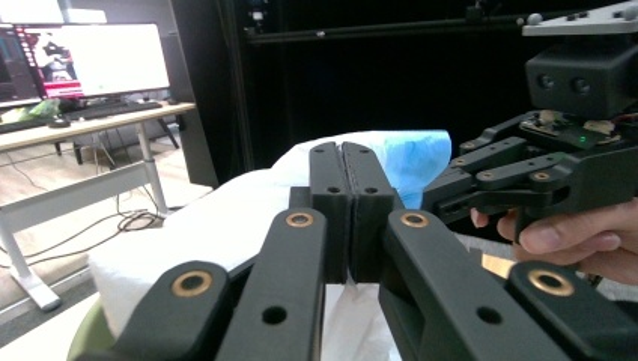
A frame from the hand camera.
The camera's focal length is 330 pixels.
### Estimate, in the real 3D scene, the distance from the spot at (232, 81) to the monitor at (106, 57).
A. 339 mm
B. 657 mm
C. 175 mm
B

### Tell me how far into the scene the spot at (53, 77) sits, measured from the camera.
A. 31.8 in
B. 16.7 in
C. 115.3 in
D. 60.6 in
D

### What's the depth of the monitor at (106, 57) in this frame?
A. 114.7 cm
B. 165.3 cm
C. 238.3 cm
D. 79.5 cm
B

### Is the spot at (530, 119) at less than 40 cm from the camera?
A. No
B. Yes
B

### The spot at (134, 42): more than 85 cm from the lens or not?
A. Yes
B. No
A

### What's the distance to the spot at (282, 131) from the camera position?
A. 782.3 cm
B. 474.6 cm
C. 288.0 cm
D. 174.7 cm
D

